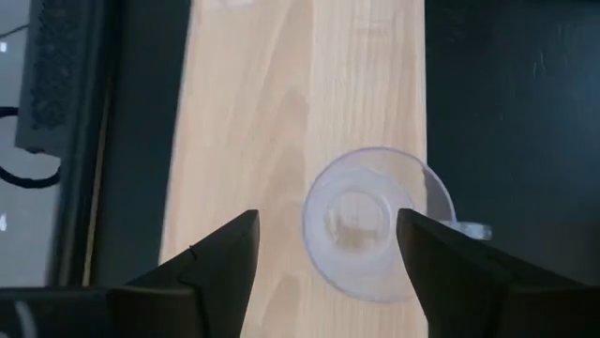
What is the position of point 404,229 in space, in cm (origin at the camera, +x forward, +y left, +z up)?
(9.8, -3.3, -1.9)

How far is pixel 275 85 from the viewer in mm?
252

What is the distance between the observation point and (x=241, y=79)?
0.833 feet

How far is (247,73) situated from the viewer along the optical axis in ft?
0.835

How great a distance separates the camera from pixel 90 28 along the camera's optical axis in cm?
29.9

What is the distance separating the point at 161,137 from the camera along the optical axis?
287mm

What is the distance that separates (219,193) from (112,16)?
23.2 cm

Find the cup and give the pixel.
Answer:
(370, 225)

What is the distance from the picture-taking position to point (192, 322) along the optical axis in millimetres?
55

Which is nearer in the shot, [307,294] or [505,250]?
[307,294]

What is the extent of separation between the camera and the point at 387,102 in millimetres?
247

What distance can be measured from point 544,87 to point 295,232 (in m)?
0.277

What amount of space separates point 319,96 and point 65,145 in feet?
0.786

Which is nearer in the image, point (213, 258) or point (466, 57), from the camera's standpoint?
point (213, 258)

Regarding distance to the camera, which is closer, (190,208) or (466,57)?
(190,208)

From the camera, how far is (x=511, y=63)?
0.295 m

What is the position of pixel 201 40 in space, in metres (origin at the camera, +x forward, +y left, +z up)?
(0.261, 0.088, 0.113)

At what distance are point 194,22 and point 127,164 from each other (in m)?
0.145
